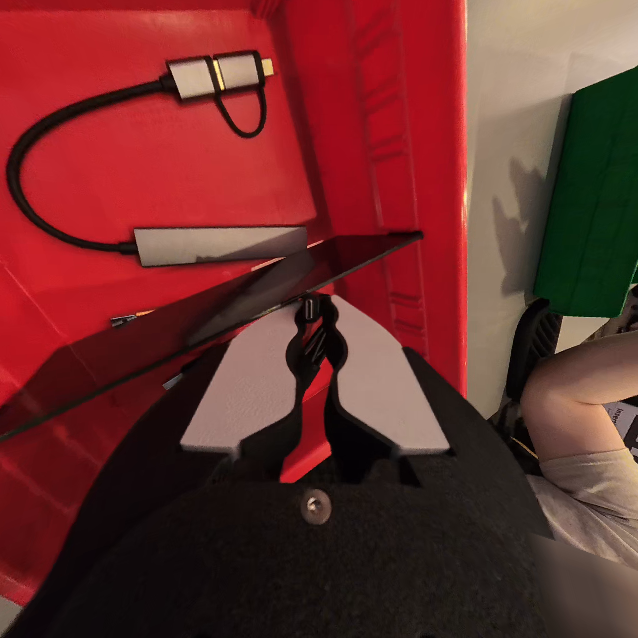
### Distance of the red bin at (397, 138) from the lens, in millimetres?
140 mm

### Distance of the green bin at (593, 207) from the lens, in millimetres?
339 mm

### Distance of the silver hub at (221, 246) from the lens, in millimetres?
167 mm

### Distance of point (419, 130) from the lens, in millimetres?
129 mm

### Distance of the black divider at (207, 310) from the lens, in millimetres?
135 mm

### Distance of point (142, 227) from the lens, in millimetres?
150 mm

